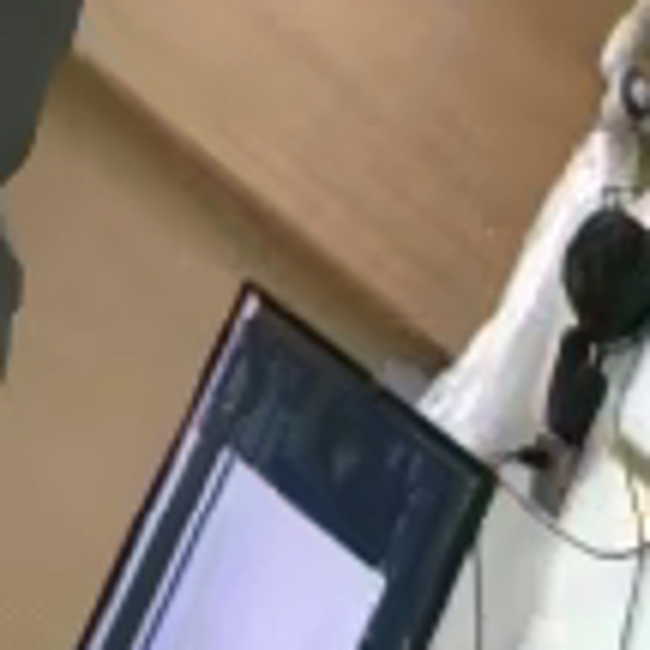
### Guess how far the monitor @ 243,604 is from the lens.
92.1 cm

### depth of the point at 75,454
263.9 cm

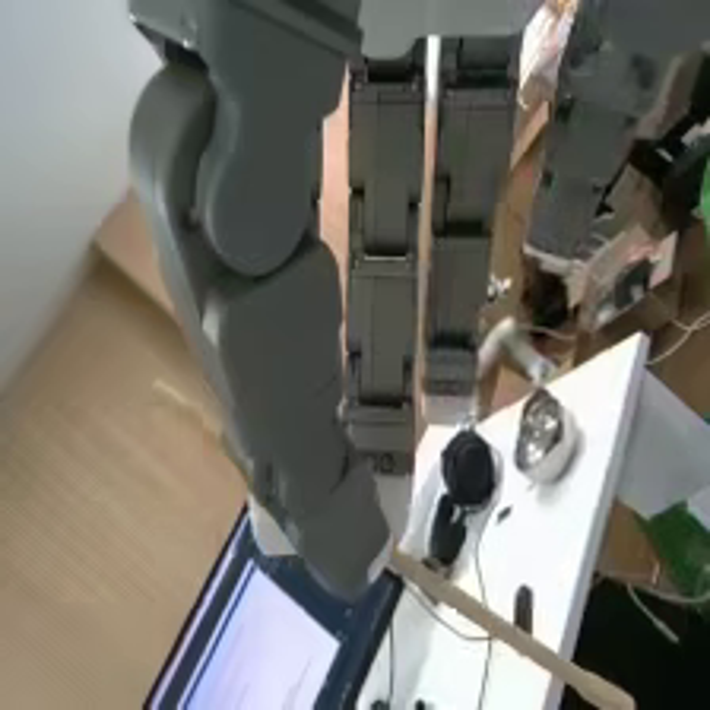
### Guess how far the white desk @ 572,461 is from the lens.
67.2 cm

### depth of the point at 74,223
231.6 cm

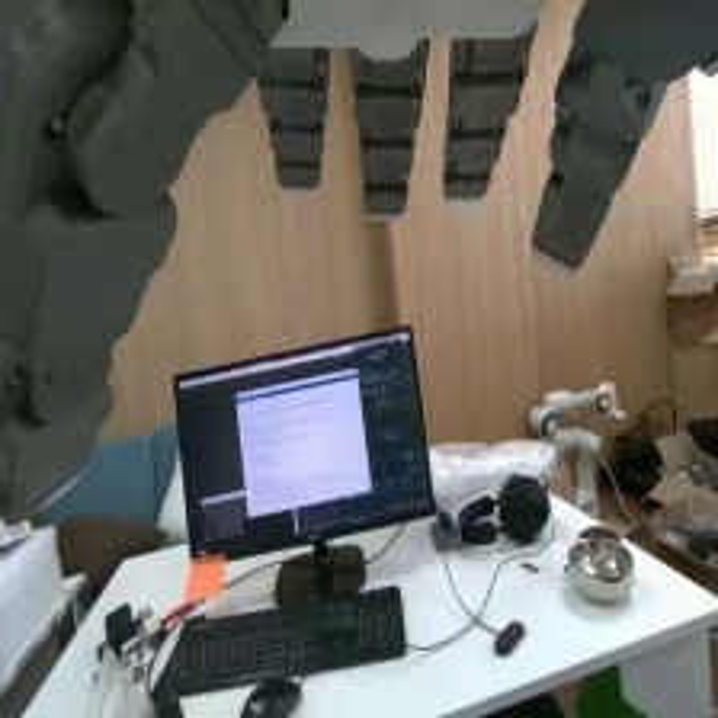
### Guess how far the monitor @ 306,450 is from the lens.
98.0 cm

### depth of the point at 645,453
285.5 cm

